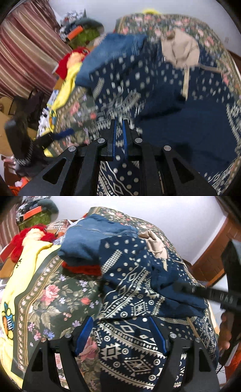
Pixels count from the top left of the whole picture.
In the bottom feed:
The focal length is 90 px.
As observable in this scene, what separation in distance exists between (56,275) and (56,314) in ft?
0.365

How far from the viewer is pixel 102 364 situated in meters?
0.131

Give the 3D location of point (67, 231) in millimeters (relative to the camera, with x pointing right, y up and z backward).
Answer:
(-150, 174, -187)

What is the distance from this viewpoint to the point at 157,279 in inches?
9.94

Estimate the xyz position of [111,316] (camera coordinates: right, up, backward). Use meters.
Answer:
(-0.017, -0.043, -0.167)

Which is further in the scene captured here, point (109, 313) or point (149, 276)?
point (149, 276)

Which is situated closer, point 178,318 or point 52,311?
point 52,311

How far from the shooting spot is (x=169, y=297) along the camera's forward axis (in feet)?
0.655

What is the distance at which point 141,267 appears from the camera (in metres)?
0.218

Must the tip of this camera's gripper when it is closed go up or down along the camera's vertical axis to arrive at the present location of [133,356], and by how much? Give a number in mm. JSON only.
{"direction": "down", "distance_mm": 74}

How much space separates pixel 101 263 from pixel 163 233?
0.708 m

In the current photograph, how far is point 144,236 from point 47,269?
1.504 feet

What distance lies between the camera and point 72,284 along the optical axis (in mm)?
212

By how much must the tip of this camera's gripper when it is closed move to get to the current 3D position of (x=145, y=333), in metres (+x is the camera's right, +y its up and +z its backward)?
(0.045, -0.036, -0.021)

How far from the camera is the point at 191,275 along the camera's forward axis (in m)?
0.438

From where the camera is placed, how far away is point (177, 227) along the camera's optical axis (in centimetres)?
109.5

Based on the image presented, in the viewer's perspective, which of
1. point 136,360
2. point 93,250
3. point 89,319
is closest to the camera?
point 89,319

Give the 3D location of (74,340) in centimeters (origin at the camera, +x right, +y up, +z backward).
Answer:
(-4.0, -4.1, -6.6)

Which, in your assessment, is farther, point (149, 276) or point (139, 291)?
point (149, 276)

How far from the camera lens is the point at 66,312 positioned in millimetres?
168

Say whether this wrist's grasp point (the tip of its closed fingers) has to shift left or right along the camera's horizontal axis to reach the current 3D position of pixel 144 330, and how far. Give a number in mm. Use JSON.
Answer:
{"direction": "right", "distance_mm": 44}

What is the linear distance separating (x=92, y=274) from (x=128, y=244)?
0.444 feet

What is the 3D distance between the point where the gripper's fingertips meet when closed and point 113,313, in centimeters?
4.1

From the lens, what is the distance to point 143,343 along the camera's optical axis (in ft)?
0.463

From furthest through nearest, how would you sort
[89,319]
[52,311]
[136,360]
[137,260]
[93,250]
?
[137,260], [93,250], [52,311], [136,360], [89,319]

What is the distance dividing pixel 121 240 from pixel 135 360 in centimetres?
25.0

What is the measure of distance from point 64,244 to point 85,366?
0.903ft
